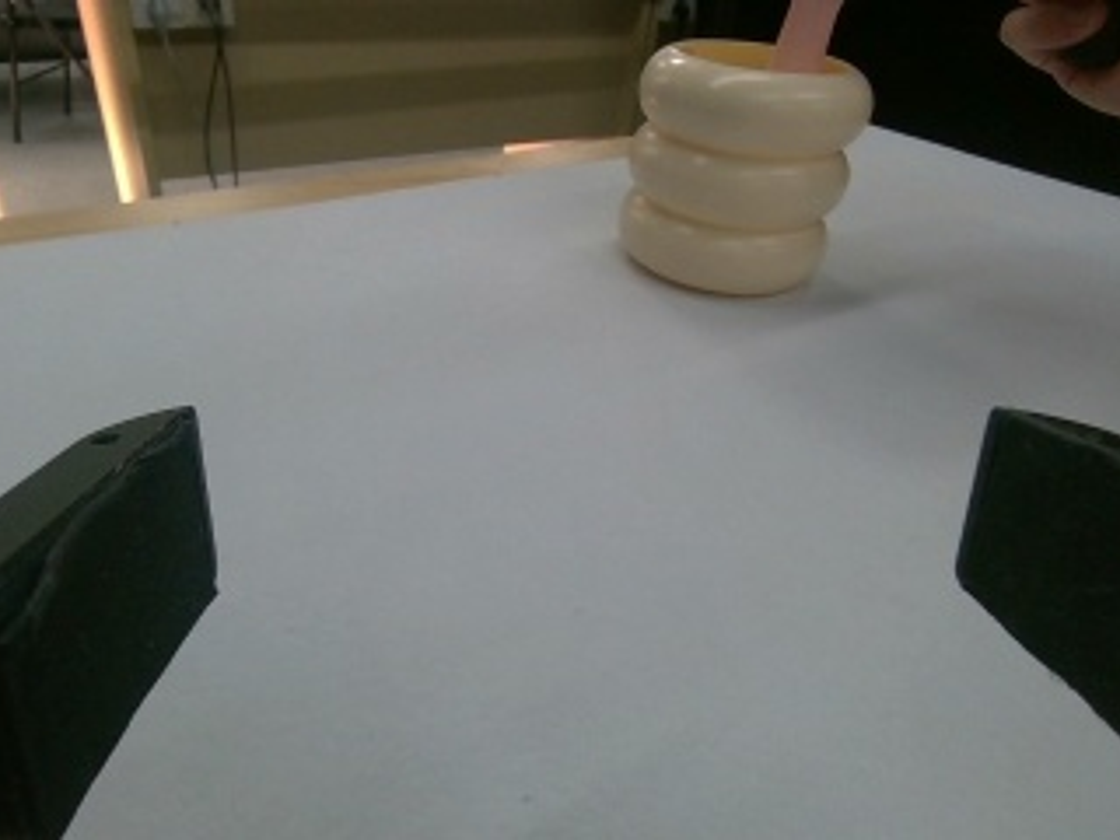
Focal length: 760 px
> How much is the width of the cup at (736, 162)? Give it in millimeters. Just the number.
98
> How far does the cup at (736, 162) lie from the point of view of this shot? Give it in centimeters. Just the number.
32.7
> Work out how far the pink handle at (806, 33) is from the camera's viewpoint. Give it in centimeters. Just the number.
32.4
